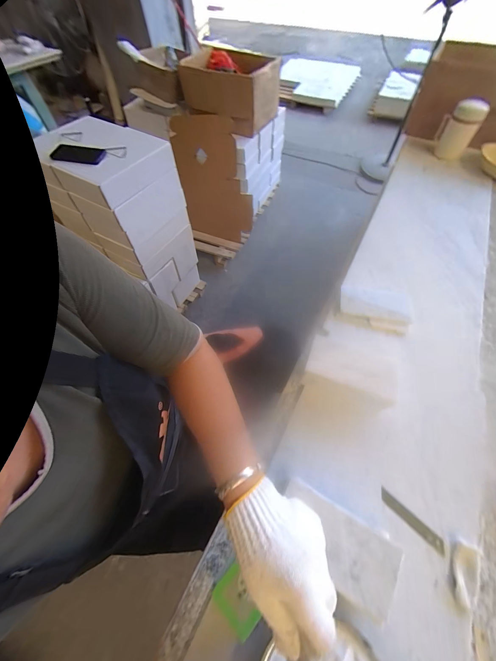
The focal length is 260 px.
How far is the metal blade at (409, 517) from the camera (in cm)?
38.6
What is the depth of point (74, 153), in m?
0.768
